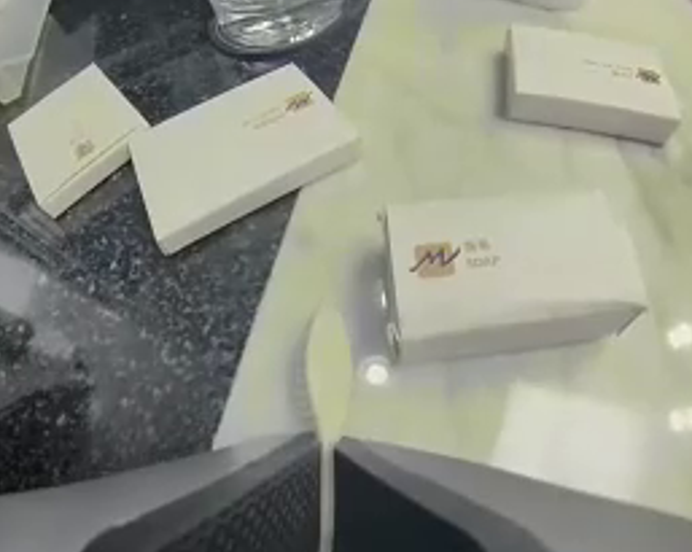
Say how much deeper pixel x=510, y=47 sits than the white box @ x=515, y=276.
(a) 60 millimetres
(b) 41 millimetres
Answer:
(a) 60 millimetres
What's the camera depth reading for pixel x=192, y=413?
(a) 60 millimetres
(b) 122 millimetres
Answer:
(b) 122 millimetres
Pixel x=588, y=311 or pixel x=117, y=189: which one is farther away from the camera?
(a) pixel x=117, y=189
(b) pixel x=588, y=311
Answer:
(a) pixel x=117, y=189
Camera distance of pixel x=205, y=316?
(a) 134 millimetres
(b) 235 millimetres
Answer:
(a) 134 millimetres
